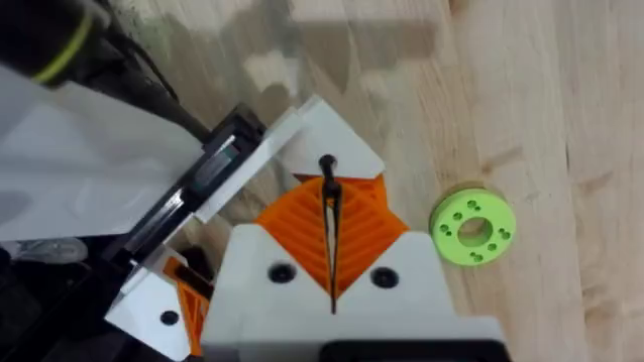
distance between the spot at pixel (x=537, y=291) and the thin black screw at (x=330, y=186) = 0.38m
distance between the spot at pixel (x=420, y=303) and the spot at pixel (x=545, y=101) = 0.34m
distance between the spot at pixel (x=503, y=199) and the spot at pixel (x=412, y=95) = 0.15m
